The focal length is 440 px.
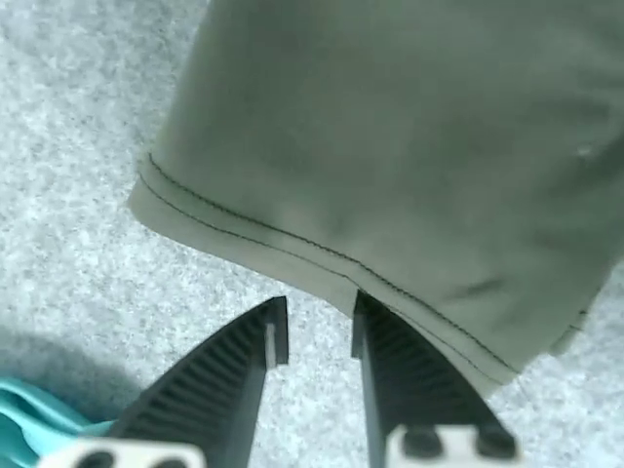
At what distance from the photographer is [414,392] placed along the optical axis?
0.303 feet

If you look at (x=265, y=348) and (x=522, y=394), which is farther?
(x=522, y=394)

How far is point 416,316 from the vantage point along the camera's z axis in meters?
0.169

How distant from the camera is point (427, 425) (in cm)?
8.2

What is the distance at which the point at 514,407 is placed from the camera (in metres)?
0.191

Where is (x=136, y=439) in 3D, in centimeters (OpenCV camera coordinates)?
(-3.0, 3.7, 8.0)

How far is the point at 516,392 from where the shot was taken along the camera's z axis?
188 millimetres

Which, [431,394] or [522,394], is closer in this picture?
[431,394]

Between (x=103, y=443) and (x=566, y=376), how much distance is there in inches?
7.16

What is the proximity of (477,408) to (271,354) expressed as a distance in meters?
0.055

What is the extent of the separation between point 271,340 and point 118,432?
0.048m

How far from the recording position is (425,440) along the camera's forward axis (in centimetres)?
7.6

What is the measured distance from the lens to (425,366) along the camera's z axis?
0.101 metres

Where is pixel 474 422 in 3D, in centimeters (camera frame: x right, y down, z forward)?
(3.2, 3.6, 8.3)

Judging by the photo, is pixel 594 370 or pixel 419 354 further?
pixel 594 370

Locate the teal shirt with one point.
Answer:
(30, 420)

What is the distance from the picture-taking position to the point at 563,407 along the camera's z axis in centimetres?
19.2
